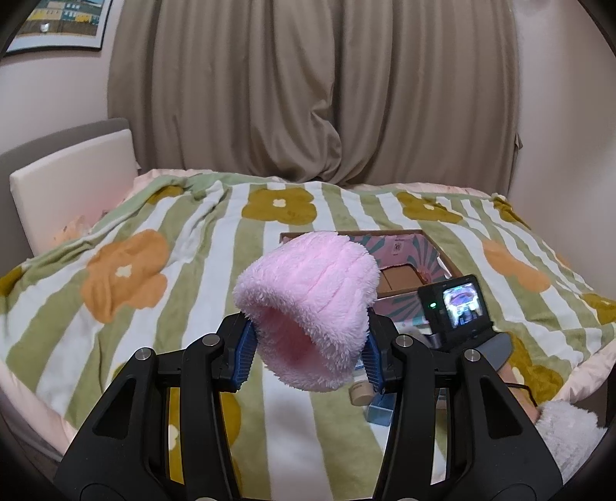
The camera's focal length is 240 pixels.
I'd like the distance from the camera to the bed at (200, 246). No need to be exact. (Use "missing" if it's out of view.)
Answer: About 57 centimetres
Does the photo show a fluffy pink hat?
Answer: Yes
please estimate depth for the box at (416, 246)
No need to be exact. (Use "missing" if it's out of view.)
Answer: About 50 centimetres
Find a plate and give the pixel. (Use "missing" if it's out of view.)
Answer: missing
